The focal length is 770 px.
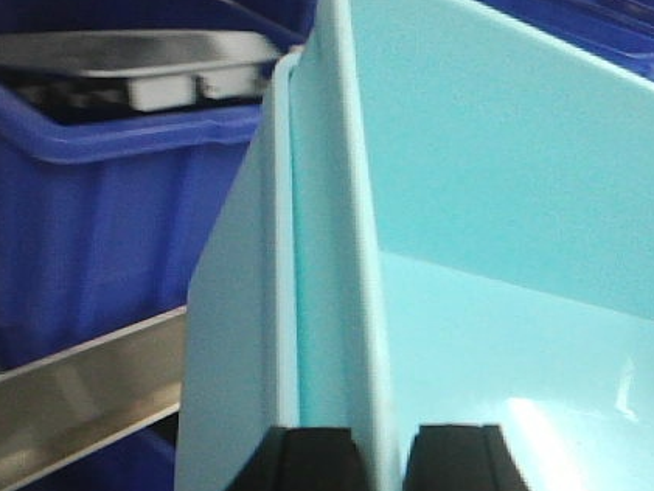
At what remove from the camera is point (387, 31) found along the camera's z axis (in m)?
0.216

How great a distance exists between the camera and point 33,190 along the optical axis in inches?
17.92

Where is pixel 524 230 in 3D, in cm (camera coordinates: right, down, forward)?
(7.1, -0.5, 27.4)

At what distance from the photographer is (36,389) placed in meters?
0.502

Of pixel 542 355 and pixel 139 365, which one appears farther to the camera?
pixel 139 365

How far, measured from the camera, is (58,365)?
0.509 metres

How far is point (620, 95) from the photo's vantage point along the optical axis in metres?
0.240

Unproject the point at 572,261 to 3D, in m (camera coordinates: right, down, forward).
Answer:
(0.093, 0.006, 0.287)

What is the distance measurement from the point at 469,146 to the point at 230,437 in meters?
0.132

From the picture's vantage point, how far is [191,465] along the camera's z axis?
0.185 meters

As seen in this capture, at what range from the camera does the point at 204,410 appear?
0.613 ft

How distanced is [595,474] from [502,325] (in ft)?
0.193

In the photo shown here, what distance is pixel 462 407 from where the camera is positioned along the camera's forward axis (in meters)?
0.243

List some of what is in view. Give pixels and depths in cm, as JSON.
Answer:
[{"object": "light blue bin", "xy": [592, 275], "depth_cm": 29.3}]

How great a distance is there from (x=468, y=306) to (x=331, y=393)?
0.158 meters

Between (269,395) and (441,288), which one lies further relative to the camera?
(441,288)

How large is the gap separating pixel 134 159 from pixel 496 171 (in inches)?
10.90

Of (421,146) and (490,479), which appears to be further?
(421,146)
